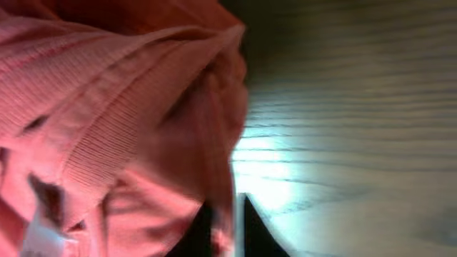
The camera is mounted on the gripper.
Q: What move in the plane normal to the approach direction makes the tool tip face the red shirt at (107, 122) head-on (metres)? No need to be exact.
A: left: 0.04, up: 0.04
